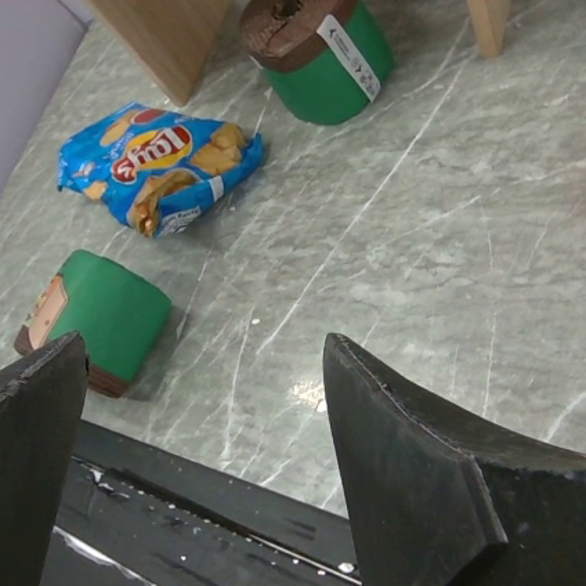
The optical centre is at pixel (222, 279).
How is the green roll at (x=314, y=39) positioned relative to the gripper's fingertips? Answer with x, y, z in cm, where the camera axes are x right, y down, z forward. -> (8.6, -22.8, 32.3)
